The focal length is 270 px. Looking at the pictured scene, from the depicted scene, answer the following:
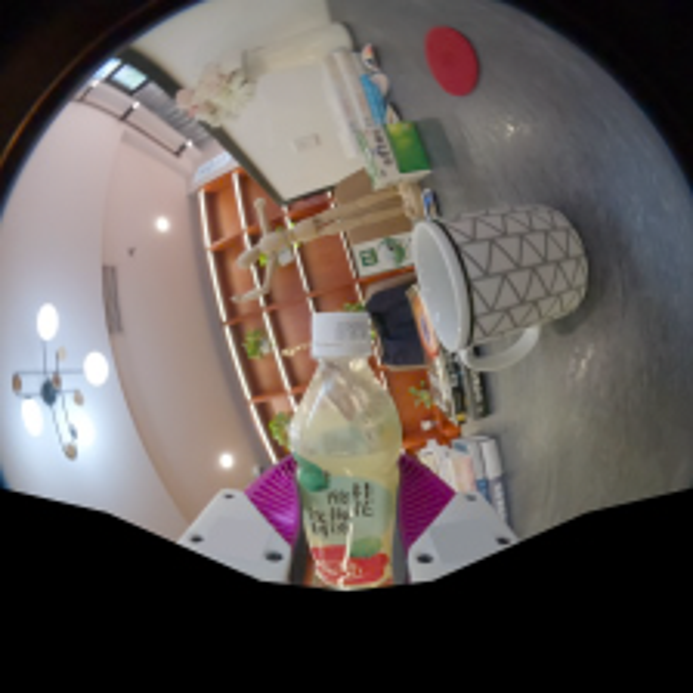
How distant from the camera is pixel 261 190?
2.29 m

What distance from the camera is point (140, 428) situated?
4.211ft

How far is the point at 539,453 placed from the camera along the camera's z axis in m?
0.21

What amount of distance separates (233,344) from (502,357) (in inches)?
100.41

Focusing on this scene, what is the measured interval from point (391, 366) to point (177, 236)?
2305 millimetres

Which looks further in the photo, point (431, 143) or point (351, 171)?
point (351, 171)

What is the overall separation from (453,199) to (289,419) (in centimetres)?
246.8

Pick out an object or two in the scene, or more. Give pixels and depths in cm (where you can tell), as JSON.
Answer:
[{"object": "plastic bottle", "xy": [348, 434]}, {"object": "white cap", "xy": [335, 329]}, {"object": "white cup", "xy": [512, 264], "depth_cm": 11.7}]

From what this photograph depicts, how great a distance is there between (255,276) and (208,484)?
1865 millimetres

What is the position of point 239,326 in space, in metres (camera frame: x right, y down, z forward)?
(-1.074, -0.184, 2.529)

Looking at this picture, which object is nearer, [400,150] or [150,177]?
[400,150]

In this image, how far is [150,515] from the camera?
1.03m

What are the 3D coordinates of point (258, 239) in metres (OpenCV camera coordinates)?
(-0.878, -1.028, 2.400)

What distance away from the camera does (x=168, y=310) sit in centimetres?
182.3

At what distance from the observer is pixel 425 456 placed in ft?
1.48

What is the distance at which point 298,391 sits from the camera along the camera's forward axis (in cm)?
247.9

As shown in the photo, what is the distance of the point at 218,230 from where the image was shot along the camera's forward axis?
2.40 m

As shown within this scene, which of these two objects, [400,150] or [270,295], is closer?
[400,150]
